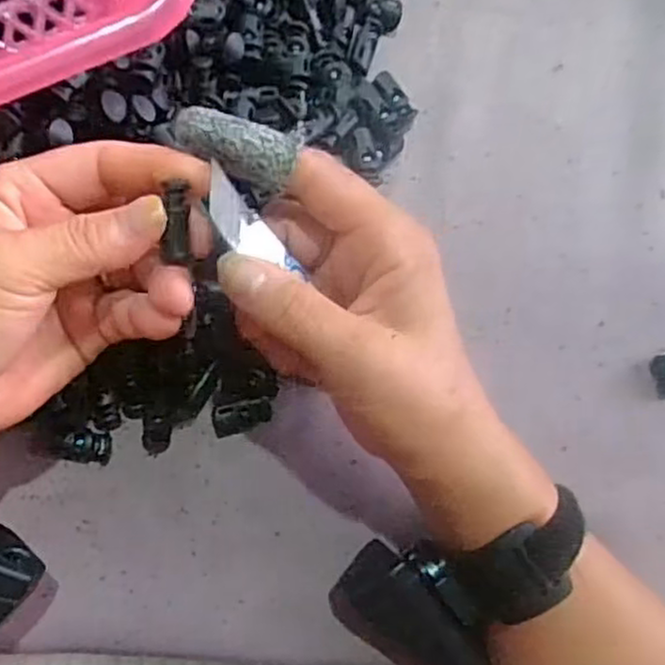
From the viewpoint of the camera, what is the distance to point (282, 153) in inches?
10.33

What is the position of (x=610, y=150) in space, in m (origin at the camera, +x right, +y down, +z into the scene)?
(0.146, -0.091, 0.419)

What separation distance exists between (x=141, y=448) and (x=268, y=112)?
0.17 meters

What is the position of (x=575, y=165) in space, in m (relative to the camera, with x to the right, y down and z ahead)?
(0.126, -0.083, 0.413)

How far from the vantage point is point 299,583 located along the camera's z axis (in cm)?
32.9

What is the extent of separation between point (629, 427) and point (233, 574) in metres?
0.22

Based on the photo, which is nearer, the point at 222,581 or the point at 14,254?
the point at 14,254

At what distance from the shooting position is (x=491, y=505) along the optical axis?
0.904ft

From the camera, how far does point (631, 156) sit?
42.2cm

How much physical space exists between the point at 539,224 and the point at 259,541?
0.723 feet

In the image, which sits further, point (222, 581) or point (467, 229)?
point (467, 229)

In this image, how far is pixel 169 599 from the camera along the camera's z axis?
1.021 feet

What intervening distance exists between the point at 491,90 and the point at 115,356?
0.24 m

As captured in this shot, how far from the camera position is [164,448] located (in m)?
0.33

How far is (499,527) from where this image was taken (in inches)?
10.99

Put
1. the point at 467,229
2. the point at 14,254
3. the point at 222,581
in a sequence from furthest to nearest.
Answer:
1. the point at 467,229
2. the point at 222,581
3. the point at 14,254

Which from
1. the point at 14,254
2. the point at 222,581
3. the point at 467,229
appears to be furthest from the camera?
the point at 467,229

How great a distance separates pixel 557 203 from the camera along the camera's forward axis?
405mm

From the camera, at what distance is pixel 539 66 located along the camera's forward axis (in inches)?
16.62

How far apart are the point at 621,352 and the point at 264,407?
196mm

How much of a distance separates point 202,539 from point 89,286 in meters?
0.13

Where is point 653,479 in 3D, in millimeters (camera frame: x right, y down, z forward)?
(169, 82, 388)
